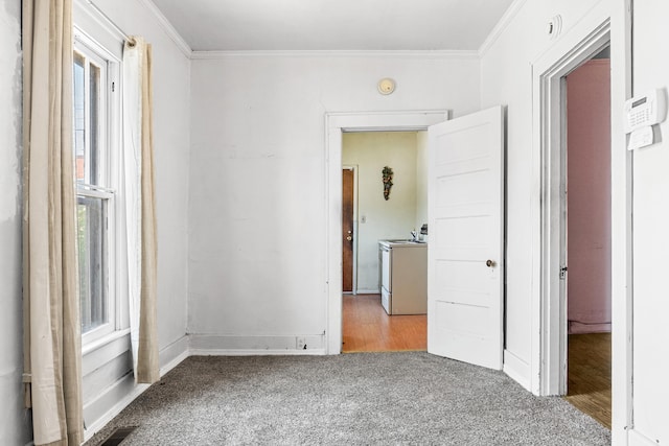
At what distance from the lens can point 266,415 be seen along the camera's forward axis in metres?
2.42

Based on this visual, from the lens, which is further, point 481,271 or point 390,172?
point 390,172

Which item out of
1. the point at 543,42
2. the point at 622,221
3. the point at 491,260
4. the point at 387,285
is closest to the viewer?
the point at 622,221

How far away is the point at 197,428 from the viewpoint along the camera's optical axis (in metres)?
2.26

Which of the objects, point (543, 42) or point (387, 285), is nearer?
point (543, 42)

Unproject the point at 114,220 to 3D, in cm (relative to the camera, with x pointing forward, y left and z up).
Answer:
(253, 130, 1)

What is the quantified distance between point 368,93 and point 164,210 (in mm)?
1938

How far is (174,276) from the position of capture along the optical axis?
11.1ft

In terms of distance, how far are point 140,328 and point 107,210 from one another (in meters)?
0.73

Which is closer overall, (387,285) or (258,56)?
(258,56)

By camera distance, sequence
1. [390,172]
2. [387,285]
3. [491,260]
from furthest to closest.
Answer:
[390,172] → [387,285] → [491,260]

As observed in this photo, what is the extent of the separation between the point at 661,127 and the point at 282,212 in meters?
2.68

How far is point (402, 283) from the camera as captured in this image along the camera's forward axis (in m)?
5.28

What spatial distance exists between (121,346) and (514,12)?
333cm

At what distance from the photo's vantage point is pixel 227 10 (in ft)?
9.80

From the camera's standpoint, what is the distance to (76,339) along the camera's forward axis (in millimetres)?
1870

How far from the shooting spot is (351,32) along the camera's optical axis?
131 inches

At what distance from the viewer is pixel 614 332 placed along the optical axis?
193cm

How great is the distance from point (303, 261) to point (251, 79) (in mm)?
1633

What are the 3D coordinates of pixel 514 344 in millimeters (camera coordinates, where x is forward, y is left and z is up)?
(3023, -1275, -858)

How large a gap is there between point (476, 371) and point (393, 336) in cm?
113

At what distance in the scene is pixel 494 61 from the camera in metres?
3.37

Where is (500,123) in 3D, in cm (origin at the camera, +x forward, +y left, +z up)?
(310, -120, 72)
